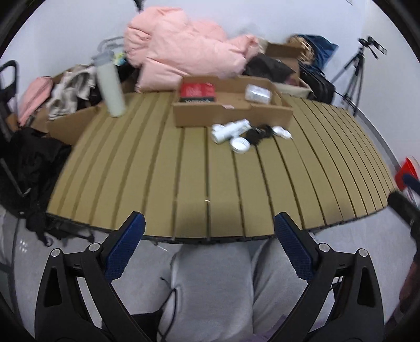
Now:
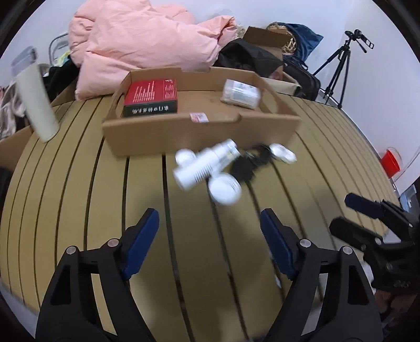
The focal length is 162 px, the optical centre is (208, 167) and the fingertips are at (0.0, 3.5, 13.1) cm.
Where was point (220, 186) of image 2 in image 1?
[237, 143]
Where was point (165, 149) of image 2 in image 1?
[206, 123]
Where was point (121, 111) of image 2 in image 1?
[179, 100]
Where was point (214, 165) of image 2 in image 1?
[234, 131]
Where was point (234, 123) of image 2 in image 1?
[248, 110]
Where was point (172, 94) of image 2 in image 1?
[212, 93]
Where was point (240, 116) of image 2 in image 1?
[251, 106]
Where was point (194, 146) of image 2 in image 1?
[223, 122]
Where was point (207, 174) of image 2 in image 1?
[230, 135]
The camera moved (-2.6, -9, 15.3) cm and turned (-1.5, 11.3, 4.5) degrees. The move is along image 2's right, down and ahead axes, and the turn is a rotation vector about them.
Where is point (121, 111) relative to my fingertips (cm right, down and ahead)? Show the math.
Match in image 1: (179, 100)
Lens distortion: too large to triangulate
Depth by eye ≈ 25.5 cm
Right of the camera ≈ -16.0 cm
Down from the camera ≈ -10.5 cm
Offset = (right, down, depth) - fingertips = (-16.0, -10.5, 25.5) - (0.0, 3.5, 13.1) = (-16.0, -14.0, 12.4) cm
Would the fingertips close on that exact spot? no
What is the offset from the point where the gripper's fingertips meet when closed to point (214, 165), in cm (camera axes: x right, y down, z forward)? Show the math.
Match in image 1: (234, 131)
Lens distortion: small
With the camera's turn undone = (234, 131) rotated by (1.5, -11.3, -4.5) degrees = (199, 126)
Shift in y = 126 - 165 = -39 px
Pixels from centre = 126 - 167 = -41 px
Depth = (focal length * move down - pixels from centre * move ahead) / shift = (162 * (-9) - (-41) * 15.3) / (-39) = (-1458 - (-627.3)) / (-39) = -830.7 / (-39) = 21.3 cm
Right of the camera = (x - centre x) * depth / focal length = (214 - 208) * 21.3 / 162 = 0.8 cm
Down from the camera = (y - centre y) * depth / focal length = (165 - 167) * 21.3 / 162 = -0.3 cm
Offset = (right, down, depth) - fingertips = (0.8, -0.3, 21.3) - (0.0, 3.5, 13.1) = (0.8, -3.8, 8.2) cm
Would the fingertips close on that exact spot? no
